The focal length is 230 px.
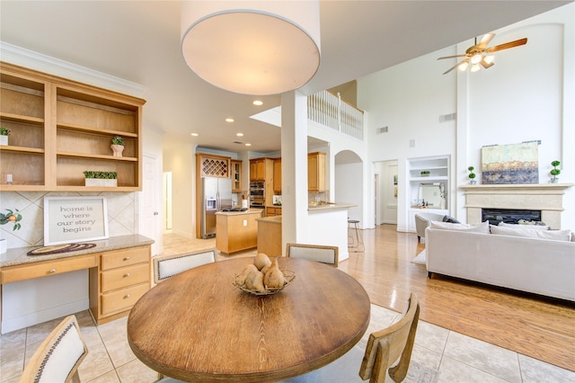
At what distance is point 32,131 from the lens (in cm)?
225

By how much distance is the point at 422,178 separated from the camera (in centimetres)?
731

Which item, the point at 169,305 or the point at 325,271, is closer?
the point at 169,305

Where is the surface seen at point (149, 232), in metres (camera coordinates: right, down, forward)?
(-2.86, 0.85, 4.73)

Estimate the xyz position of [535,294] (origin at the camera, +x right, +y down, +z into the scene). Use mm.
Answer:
(3076, 1274, 2824)

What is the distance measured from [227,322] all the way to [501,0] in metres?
2.67

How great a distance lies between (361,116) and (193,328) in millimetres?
8257

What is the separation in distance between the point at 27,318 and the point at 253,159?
562 cm

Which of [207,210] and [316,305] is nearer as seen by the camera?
[316,305]

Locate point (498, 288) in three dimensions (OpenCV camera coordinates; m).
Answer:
(2.84, 1.30, 3.07)

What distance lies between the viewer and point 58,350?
29.1 inches

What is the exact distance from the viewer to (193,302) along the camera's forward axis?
111cm

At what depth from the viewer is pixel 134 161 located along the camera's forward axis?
9.16 feet

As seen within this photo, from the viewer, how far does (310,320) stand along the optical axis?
964mm

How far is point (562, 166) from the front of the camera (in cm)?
530

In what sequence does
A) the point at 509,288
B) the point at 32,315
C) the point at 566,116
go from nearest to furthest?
the point at 32,315
the point at 509,288
the point at 566,116

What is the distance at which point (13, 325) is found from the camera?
2129 mm

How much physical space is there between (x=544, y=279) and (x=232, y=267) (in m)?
3.55

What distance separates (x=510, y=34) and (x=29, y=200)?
33.1 ft

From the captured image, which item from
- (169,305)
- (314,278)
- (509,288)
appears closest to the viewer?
(169,305)

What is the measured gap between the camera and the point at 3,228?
2096mm

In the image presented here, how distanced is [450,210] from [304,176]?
5.76 metres
